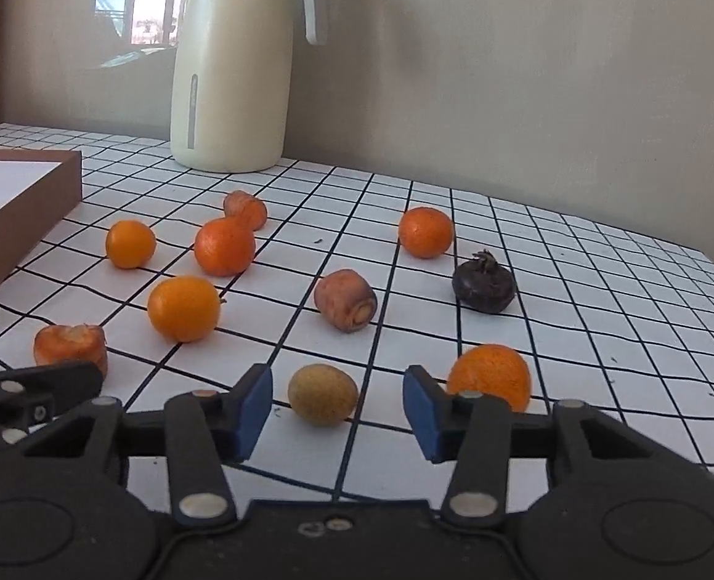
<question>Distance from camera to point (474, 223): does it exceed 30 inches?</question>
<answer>no</answer>
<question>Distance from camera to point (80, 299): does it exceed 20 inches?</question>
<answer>no</answer>
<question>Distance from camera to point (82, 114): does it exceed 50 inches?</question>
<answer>no</answer>
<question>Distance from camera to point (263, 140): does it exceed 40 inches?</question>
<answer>no</answer>
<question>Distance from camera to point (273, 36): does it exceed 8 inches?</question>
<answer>yes</answer>
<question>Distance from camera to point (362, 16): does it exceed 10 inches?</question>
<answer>yes</answer>
